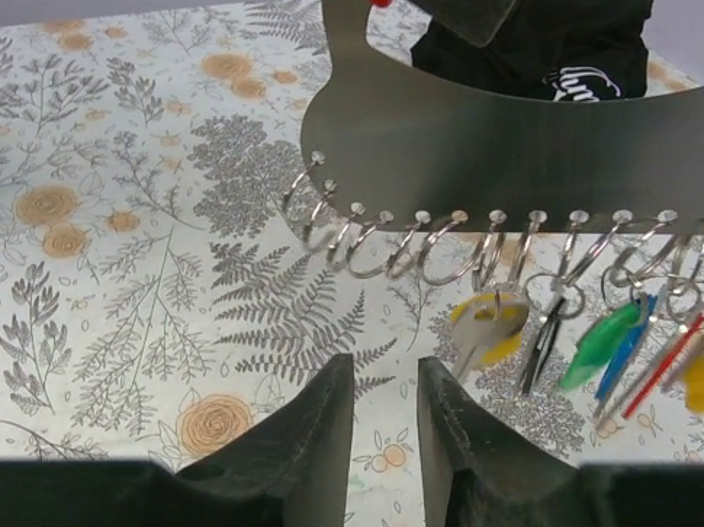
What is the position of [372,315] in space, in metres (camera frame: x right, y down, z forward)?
(0.013, 0.034, 0.365)

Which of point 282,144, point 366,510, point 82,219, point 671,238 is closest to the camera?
point 671,238

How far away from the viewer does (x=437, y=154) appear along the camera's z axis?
5.45 inches

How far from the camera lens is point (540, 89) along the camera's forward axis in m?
0.508

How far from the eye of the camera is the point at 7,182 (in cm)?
42.0

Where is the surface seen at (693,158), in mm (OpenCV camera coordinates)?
(73, -23, 119)

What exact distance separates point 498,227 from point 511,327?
3.6 cm

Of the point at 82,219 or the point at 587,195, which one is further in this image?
the point at 82,219

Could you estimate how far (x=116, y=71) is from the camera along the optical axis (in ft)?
1.713

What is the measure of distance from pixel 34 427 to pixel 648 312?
29.9 cm

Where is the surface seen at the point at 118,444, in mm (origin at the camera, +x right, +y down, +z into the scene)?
(-122, 95, 297)

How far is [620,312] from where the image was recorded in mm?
145

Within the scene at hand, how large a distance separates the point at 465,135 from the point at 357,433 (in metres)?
0.217

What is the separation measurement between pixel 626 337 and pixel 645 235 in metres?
0.030

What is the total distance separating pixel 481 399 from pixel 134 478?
1.038 feet

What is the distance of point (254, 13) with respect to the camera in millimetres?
614

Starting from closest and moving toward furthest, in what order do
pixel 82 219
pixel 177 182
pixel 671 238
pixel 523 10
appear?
pixel 671 238, pixel 82 219, pixel 177 182, pixel 523 10

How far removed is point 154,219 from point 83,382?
5.13 inches

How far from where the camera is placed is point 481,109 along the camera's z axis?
0.426 feet

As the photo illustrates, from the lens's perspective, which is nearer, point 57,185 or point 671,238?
point 671,238

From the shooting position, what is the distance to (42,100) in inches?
19.18

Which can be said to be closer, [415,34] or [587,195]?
[587,195]

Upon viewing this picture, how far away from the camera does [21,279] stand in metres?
0.364
